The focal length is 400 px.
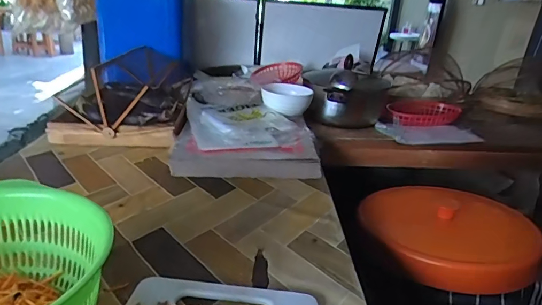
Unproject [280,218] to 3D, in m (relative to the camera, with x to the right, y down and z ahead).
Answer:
(0.015, 0.101, 0.620)

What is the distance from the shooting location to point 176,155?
748mm

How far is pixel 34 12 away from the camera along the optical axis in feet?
4.73

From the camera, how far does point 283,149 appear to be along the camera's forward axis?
792 millimetres

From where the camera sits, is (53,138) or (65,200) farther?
(53,138)

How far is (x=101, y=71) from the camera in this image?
1151 millimetres

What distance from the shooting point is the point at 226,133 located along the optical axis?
0.83 metres

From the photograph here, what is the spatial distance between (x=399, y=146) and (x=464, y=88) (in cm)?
44.2

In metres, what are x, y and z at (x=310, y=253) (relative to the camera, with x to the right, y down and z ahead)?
(0.052, 0.135, 0.537)

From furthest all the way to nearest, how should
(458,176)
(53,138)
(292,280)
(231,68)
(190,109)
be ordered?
1. (231,68)
2. (458,176)
3. (190,109)
4. (53,138)
5. (292,280)

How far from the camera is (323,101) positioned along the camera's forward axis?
98.2cm

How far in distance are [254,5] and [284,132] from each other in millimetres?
565

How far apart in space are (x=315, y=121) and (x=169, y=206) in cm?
51.5

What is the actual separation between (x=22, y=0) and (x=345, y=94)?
1184mm

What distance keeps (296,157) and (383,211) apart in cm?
22.5

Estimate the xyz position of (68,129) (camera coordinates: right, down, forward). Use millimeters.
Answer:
(-415, -47, 825)

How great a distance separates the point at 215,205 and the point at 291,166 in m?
0.17

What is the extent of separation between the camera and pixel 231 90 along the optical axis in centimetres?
100.4

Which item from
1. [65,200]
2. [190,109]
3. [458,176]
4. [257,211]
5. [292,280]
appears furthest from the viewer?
[458,176]

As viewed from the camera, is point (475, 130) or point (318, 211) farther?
point (475, 130)

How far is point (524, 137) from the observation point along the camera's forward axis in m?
1.05

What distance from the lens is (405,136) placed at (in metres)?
0.96

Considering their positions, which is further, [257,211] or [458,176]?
[458,176]
